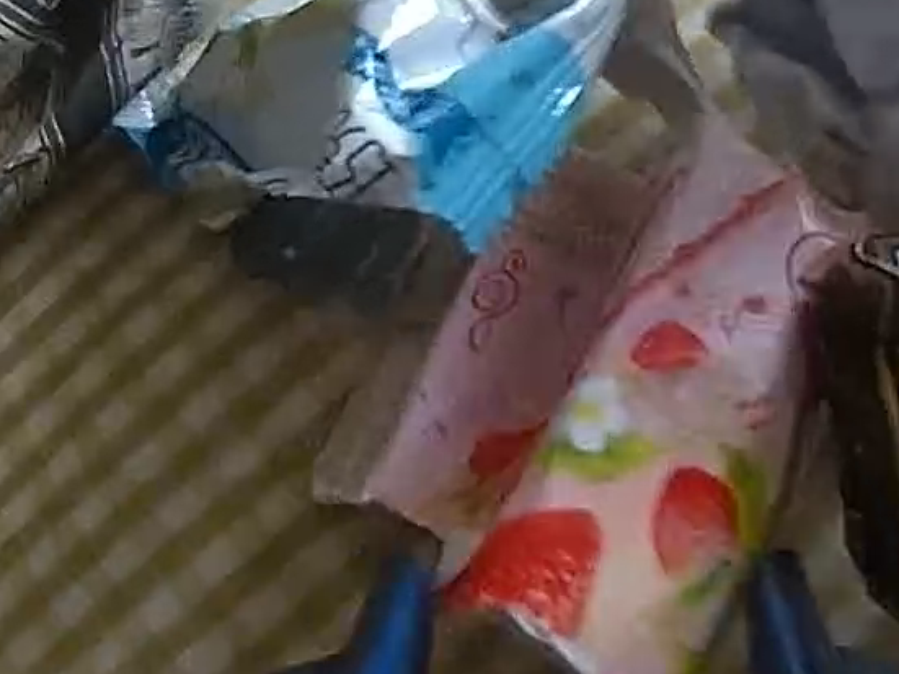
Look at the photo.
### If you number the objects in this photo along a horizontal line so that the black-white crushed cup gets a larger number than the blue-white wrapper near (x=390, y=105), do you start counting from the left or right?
right

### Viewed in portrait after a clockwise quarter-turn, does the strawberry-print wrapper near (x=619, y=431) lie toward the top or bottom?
bottom

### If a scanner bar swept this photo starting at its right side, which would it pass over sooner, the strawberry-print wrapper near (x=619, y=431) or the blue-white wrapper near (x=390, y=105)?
the strawberry-print wrapper

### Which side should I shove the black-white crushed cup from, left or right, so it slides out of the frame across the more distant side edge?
left

